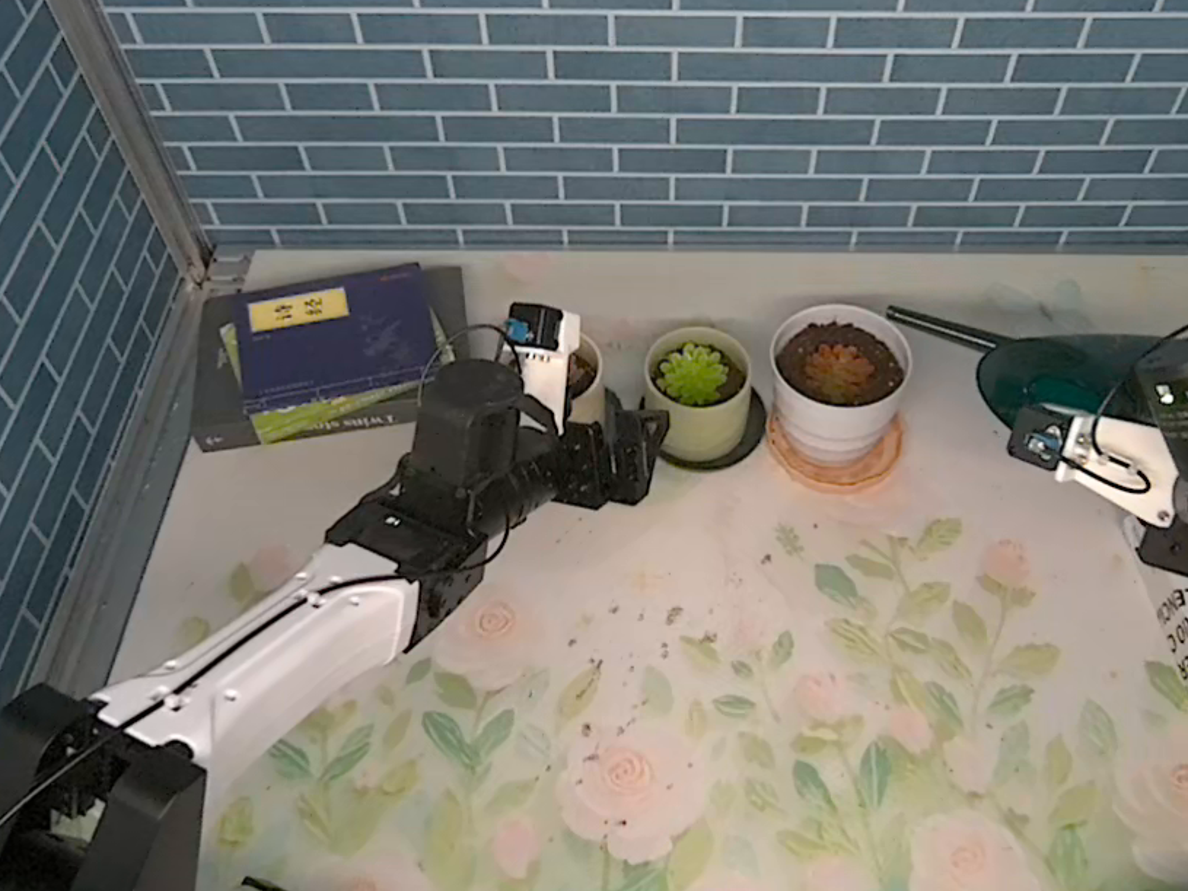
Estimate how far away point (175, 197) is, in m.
1.19
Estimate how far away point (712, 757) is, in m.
0.87
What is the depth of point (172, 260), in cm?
124.0
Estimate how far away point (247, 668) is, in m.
0.51
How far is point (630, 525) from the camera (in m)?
1.01
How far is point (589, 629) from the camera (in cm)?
94.5
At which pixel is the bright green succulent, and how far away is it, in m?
(694, 372), 1.007 m
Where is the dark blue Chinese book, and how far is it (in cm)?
(306, 341), 105.0 cm
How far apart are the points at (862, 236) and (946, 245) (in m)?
0.11
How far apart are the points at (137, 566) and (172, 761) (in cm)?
61.5
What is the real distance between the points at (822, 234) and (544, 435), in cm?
59.5
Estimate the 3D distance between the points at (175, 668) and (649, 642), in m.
0.50
